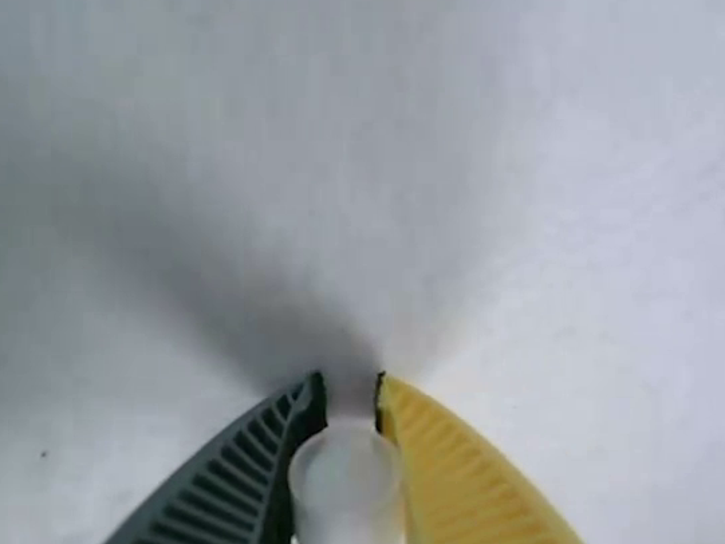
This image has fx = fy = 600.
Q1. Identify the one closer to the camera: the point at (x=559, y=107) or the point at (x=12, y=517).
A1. The point at (x=559, y=107).

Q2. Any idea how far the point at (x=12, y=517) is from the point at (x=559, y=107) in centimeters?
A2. 15.4cm.

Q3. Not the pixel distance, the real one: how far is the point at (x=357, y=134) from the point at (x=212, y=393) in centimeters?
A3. 6.6cm.

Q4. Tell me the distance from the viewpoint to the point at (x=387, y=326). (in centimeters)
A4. 13.5cm.

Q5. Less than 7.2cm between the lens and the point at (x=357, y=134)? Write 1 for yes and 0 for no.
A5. 0

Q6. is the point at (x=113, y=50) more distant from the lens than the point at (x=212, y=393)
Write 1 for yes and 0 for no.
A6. 0

